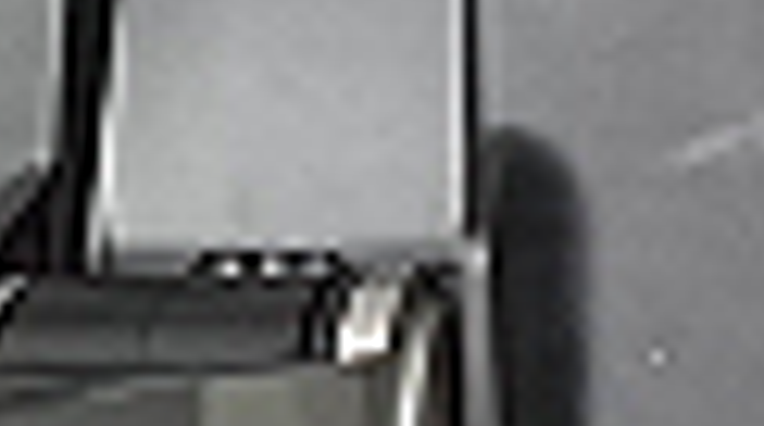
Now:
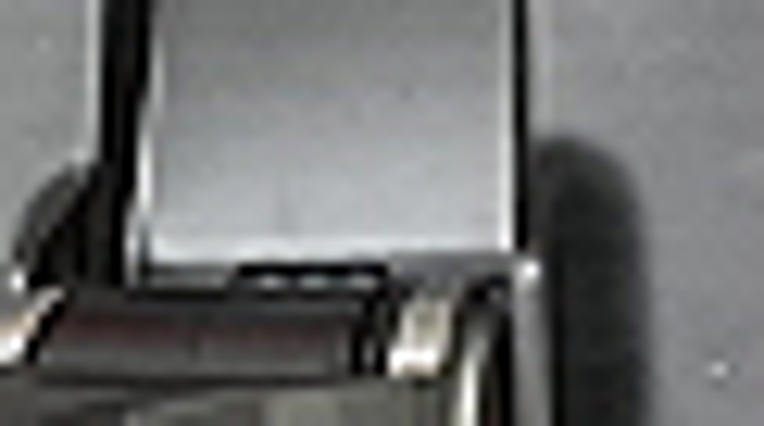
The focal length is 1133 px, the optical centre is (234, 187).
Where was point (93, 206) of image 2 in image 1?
[55, 196]
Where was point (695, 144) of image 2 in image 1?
[637, 132]
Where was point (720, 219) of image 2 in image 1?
[662, 206]
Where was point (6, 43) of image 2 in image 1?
out of view
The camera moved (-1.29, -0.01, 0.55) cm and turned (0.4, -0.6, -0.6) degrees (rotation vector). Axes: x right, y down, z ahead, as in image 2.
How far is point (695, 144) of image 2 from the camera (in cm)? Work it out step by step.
Same point in image 1: (637, 132)
Lens distortion: small
Without the rotation = (637, 132) rotated by (-0.4, 0.6, 0.6) degrees = (651, 144)
Disparity in x = 651 - 695 = -44 px
Pixels from centre = 651 - 234 = 417 px
Depth = (focal length · move right - pixels from centre · move ahead) / disparity = (1133 · (-1.29) - 417 · 0.55) / (-44) = (-1461.57 - 229.35) / (-44) = -1690.92 / (-44) = 38.4 cm
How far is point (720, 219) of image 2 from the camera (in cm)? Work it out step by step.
Same point in image 1: (662, 206)
Lens distortion: small
Without the rotation = (662, 206) rotated by (-0.4, 0.6, 0.6) degrees = (675, 219)
Disparity in x = 675 - 720 = -45 px
Pixels from centre = 675 - 234 = 441 px
Depth = (focal length · move right - pixels from centre · move ahead) / disparity = (1133 · (-1.29) - 441 · 0.55) / (-45) = (-1461.57 - 242.55) / (-45) = -1704.12 / (-45) = 37.9 cm
